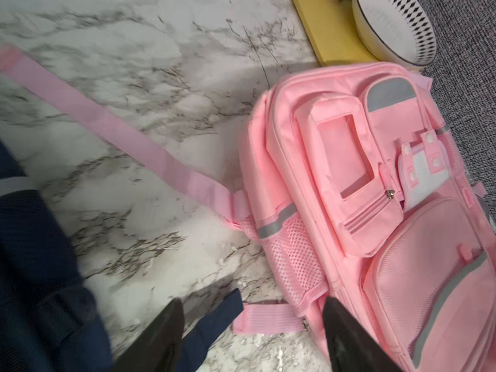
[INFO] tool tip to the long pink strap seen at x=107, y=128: 19.7 cm
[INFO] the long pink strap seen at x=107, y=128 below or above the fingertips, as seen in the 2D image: above
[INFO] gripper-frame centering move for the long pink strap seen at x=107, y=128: left: 13.3 cm / up: 4.5 cm
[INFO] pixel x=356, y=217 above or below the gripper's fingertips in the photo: above
